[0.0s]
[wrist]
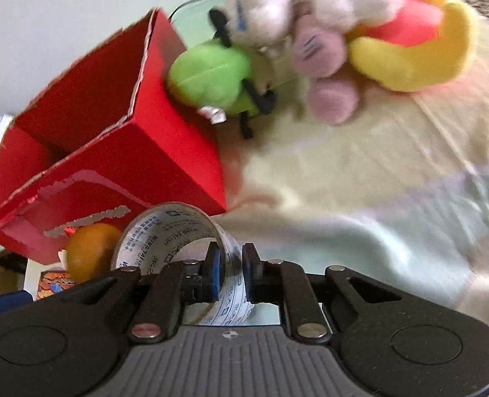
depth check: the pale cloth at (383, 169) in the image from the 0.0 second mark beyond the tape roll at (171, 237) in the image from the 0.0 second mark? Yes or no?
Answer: Yes.
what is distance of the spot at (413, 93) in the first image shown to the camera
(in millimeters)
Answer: 225
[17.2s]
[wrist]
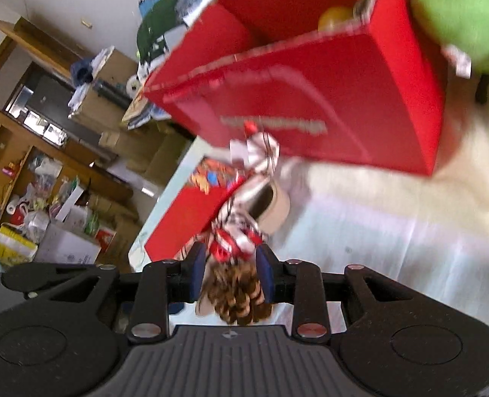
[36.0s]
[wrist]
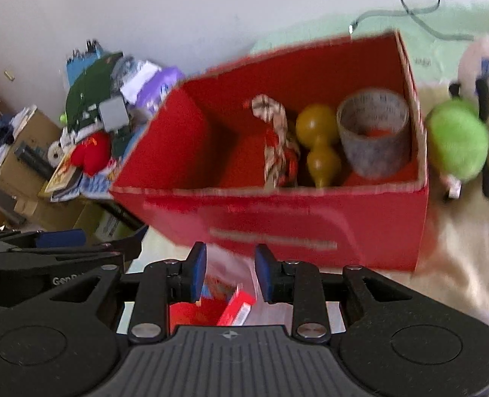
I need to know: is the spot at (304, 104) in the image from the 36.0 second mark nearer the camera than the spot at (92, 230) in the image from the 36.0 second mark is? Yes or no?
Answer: Yes.
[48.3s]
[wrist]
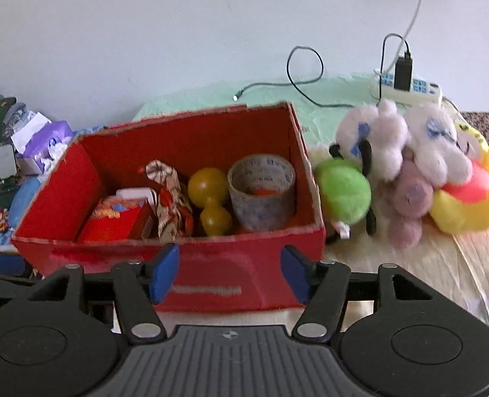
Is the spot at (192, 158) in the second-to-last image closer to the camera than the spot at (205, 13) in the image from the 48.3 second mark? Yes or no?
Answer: Yes.
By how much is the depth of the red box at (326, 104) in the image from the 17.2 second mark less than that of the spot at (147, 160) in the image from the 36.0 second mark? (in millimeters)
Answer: 172
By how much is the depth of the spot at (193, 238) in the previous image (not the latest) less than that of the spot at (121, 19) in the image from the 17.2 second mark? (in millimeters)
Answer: 852
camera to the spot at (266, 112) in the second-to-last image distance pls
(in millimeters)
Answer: 353
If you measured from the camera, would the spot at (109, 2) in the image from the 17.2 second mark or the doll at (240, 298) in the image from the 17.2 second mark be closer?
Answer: doll at (240, 298) in the image from the 17.2 second mark
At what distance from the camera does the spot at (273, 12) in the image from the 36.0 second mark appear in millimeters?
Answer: 583
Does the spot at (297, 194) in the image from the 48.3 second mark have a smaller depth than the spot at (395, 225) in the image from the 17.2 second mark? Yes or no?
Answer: No.
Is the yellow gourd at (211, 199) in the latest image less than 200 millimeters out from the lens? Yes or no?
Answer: No.
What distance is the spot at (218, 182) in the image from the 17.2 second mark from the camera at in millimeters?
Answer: 262
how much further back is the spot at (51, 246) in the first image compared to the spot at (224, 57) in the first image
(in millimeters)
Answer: 77
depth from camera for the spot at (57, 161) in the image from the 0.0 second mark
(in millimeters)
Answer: 398
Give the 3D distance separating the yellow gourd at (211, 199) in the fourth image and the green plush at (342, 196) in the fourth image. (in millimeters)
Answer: 171
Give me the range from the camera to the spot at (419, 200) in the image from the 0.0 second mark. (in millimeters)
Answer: 183
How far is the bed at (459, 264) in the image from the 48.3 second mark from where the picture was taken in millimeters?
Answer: 263
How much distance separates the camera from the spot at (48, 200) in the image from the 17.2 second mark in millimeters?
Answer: 2144
